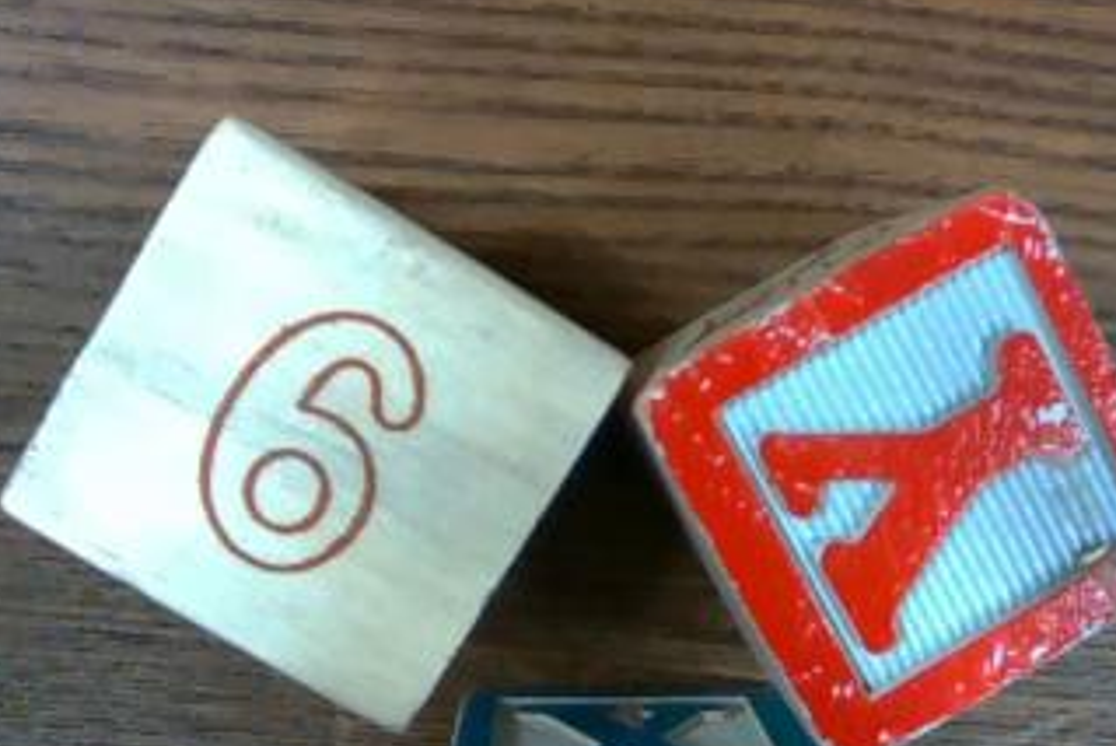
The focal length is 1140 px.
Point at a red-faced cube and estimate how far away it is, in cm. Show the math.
Pixel: (890, 422)
Edges: (719, 576), (1112, 360)
Size in pixels = √((1112 − 719)² + (576 − 360)²) = 448 px
Actual size ≈ 3.0 cm
Distance = focal length × actual size ÷ size in pixels = 1140 × 3.0 ÷ 448 = 7.6 cm
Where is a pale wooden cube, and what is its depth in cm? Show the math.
Pixel: (330, 404)
Edges: (109, 306), (512, 552)
Size in pixels = √((512 − 109)² + (552 − 306)²) = 472 px
Actual size ≈ 3.0 cm
Distance = focal length × actual size ÷ size in pixels = 1140 × 3.0 ÷ 472 = 7.2 cm
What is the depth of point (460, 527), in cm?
7.4
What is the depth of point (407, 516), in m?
0.074
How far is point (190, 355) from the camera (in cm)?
7.1
